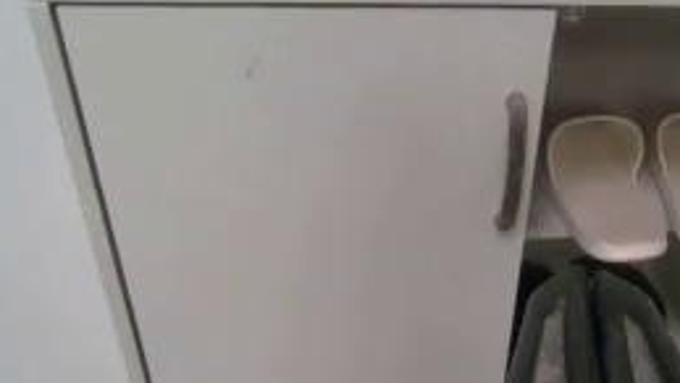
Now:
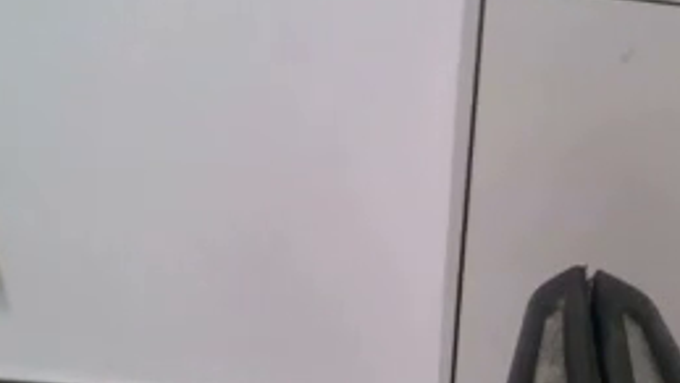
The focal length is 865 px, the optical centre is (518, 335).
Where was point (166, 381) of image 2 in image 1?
out of view
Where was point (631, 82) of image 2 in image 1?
[262, 96]
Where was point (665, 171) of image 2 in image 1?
[331, 185]
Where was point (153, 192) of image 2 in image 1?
out of view
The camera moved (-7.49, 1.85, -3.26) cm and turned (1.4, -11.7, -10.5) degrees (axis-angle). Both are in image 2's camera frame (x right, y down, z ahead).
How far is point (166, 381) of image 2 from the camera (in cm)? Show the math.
Same point in image 1: out of view, so can't triangulate
Depth by eye ≈ 103.3 cm
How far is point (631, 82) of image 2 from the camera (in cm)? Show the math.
Same point in image 1: (262, 96)
Lens distortion: small
Corrected for the turn = (262, 96) rotated by (-1.4, 11.7, 10.5) degrees = (489, 101)
Shift in x = 489 − 631 = -142 px
Pixels from centre = 489 − 518 = -29 px
Depth = (focal length × move right − pixels from centre × move ahead) / shift = (865 × (-7.49) − (-29) × (-3.26)) / (-142) = (-6478.85 − 94.54) / (-142) = -6573.39 / (-142) = 46.3 cm
